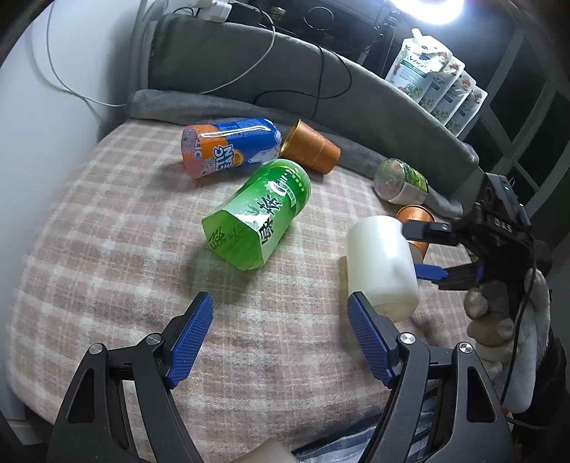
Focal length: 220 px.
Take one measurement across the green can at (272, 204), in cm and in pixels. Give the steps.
Physical span ≈ 12.1 cm
Opposite edges: (217, 256), (307, 173)
Span in pixels = sqrt((307 - 217)^2 + (256 - 173)^2) = 122 px
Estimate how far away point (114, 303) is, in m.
0.130
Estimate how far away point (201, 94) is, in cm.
31.3
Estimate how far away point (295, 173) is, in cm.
21.2
